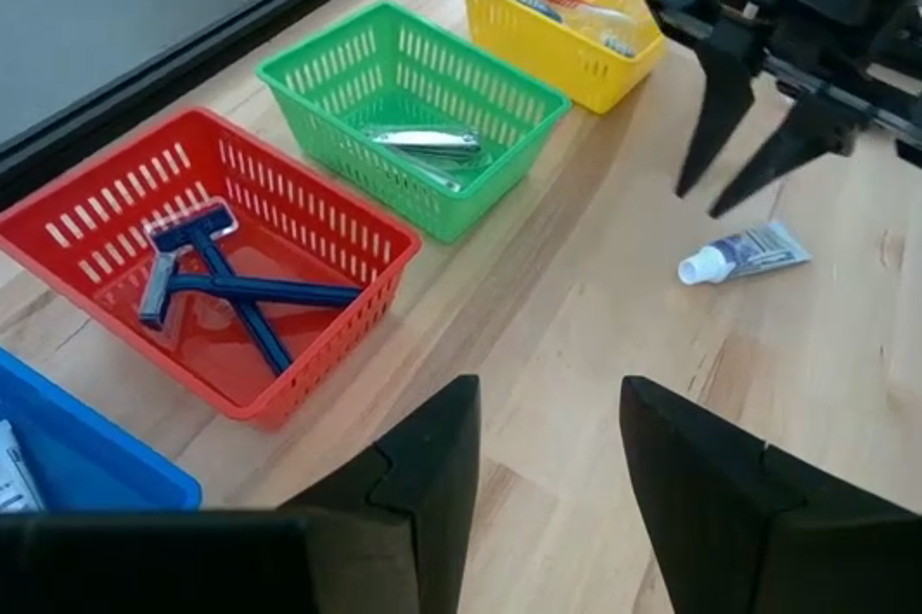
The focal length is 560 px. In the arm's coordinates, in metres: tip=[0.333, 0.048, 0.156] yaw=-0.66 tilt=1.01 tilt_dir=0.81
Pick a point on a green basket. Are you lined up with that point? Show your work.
Green basket: pixel (384, 71)
Where the gripper would land if it went straight down: (472, 583)
Gap right in the picture ≈ -0.075 m
Gap up in the picture ≈ 0.319 m
Picture right, in the arm's axes = (cos(yaw), sin(yaw)) = (cos(-0.66), sin(-0.66)) = (0.790, -0.613)
Picture up, in the arm's axes = (-sin(yaw), cos(yaw)) = (0.613, 0.790)
Move = gap right × picture right + gap up × picture up = -0.075 × (0.790, -0.613) + 0.319 × (0.613, 0.790) = (0.136, 0.298) m
Target = tip + move = (0.333, 0.048) + (0.136, 0.298) = (0.469, 0.346) m
Distance to move = √(0.136² + 0.298²) = 0.328 m
Lined up (within 0.02 m)? 0.328 ≥ 0.02, so no
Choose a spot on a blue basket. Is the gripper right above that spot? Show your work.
Blue basket: pixel (101, 473)
Where the gripper would land if it went straight down: (472, 583)
Gap right in the picture ≈ -0.162 m
Gap up in the picture ≈ 0.038 m
Picture right, in the arm's axes = (cos(yaw), sin(yaw)) = (cos(-0.66), sin(-0.66)) = (0.790, -0.613)
Picture up, in the arm's axes = (-sin(yaw), cos(yaw)) = (0.613, 0.790)
Move = gap right × picture right + gap up × picture up = -0.162 × (0.790, -0.613) + 0.038 × (0.613, 0.790) = (-0.105, 0.129) m
Target = tip + move = (0.333, 0.048) + (-0.105, 0.129) = (0.228, 0.177) m
Distance to move = √((-0.105)² + 0.129²) = 0.166 m
Lined up (within 0.02 m)? 0.166 ≥ 0.02, so no
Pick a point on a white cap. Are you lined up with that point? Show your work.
White cap: pixel (703, 268)
Where the gripper would land if it went straight down: (472, 583)
Gap right in the picture ≈ 0.128 m
Gap up in the picture ≈ 0.166 m
Picture right, in the arm's axes = (cos(yaw), sin(yaw)) = (cos(-0.66), sin(-0.66)) = (0.790, -0.613)
Picture up, in the arm's axes = (-sin(yaw), cos(yaw)) = (0.613, 0.790)
Move = gap right × picture right + gap up × picture up = 0.128 × (0.790, -0.613) + 0.166 × (0.613, 0.790) = (0.203, 0.053) m
Target = tip + move = (0.333, 0.048) + (0.203, 0.053) = (0.536, 0.101) m
Distance to move = √(0.203² + 0.053²) = 0.210 m
Lined up (within 0.02 m)? 0.210 ≥ 0.02, so no
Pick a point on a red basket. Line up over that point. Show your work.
Red basket: pixel (312, 236)
Where the gripper would land if it went straight down: (472, 583)
Gap right in the picture ≈ -0.094 m
Gap up in the picture ≈ 0.161 m
Picture right, in the arm's axes = (cos(yaw), sin(yaw)) = (cos(-0.66), sin(-0.66)) = (0.790, -0.613)
Picture up, in the arm's axes = (-sin(yaw), cos(yaw)) = (0.613, 0.790)
Move = gap right × picture right + gap up × picture up = -0.094 × (0.790, -0.613) + 0.161 × (0.613, 0.790) = (0.024, 0.185) m
Target = tip + move = (0.333, 0.048) + (0.024, 0.185) = (0.357, 0.233) m
Distance to move = √(0.024² + 0.185²) = 0.187 m
Lined up before moving (within 0.02 m)? 0.187 ≥ 0.02, so no
